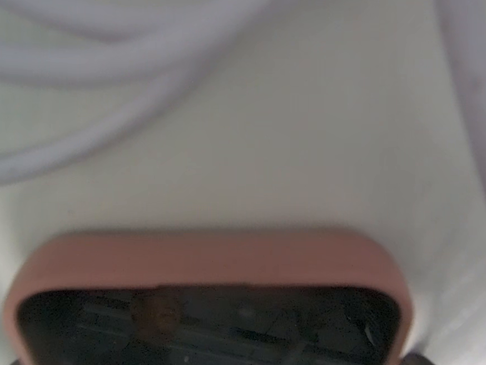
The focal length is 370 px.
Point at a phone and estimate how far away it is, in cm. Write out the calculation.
Position in the image: (209, 350)
Edges: (20, 362), (397, 362)
Size in pixels = 397 − 20 = 377 px
Actual size ≈ 7.8 cm
Depth = focal length × actual size ÷ size in pixels = 370 × 7.8 ÷ 377 = 7.7 cm
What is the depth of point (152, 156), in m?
0.063
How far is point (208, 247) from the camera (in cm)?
7.0
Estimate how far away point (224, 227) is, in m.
0.071
